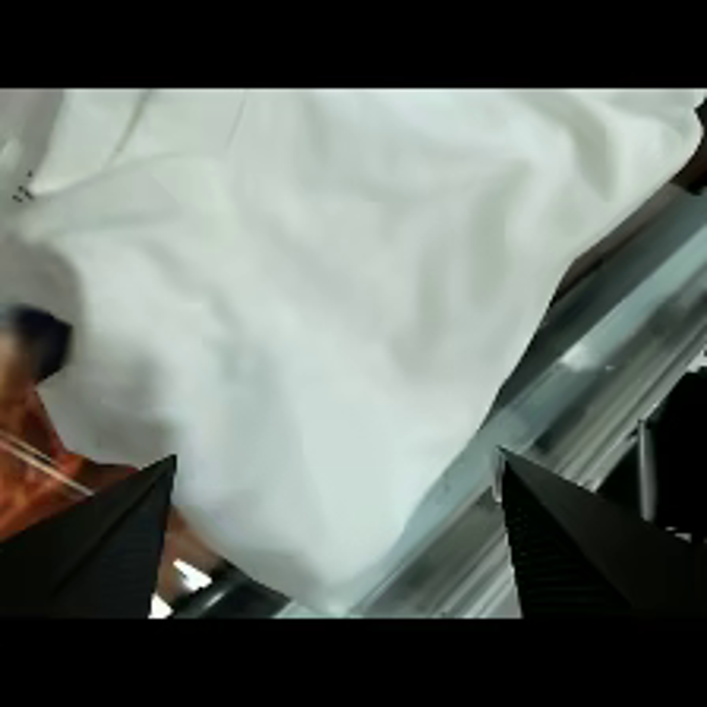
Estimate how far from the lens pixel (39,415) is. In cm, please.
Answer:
28.2 centimetres
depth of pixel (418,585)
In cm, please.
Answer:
44.4 centimetres
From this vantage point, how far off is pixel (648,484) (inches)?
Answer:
25.0 inches
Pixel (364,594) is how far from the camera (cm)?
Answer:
40.9 centimetres
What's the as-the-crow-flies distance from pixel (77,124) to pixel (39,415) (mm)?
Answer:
106 millimetres
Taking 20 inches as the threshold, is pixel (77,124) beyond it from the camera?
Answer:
No
